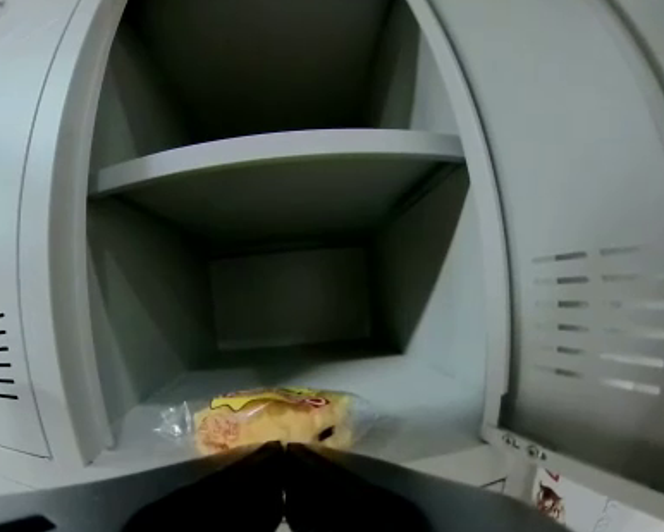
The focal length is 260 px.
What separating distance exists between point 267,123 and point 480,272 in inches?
18.08

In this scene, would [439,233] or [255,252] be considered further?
[255,252]

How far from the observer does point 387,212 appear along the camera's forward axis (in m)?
0.35

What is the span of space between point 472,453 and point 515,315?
0.260 ft

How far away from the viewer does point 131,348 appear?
0.633ft

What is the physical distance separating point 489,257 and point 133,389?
0.30 meters

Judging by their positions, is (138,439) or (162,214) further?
(162,214)

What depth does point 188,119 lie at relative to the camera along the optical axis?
41.0 centimetres

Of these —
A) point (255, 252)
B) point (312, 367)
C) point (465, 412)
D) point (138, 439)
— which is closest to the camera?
point (138, 439)

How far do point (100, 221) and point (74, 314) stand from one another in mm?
103

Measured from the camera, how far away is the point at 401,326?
379mm

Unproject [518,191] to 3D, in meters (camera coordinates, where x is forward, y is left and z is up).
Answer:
(0.130, -0.101, 0.042)

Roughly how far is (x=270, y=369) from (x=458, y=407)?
0.23m

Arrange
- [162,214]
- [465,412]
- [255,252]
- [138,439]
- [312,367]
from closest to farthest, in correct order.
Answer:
[138,439], [465,412], [162,214], [312,367], [255,252]

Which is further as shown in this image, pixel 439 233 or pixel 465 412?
pixel 439 233

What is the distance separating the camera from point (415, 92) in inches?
10.78

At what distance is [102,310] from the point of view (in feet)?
0.53

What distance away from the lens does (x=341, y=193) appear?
0.28 metres

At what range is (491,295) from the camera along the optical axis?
0.13 metres

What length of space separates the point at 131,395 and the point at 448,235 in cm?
33.9

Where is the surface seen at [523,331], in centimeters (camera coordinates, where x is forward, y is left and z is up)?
(12.6, -10.6, -3.2)

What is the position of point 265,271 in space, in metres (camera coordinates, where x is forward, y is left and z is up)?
(0.502, 0.130, -0.009)

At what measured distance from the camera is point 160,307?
267mm
